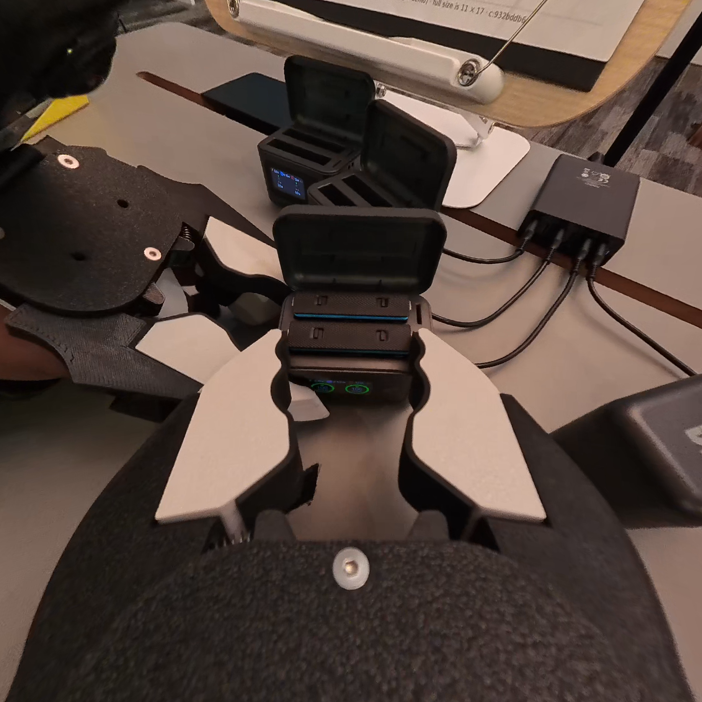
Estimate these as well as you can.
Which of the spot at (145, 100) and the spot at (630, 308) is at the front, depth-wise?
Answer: The spot at (630, 308).
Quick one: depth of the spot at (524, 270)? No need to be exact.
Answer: 10 inches.
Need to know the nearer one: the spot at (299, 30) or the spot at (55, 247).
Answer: The spot at (55, 247).
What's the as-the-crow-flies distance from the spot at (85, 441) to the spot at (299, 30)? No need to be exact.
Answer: 11 inches.
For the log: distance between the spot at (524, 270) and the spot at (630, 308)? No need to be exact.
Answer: 3 inches.
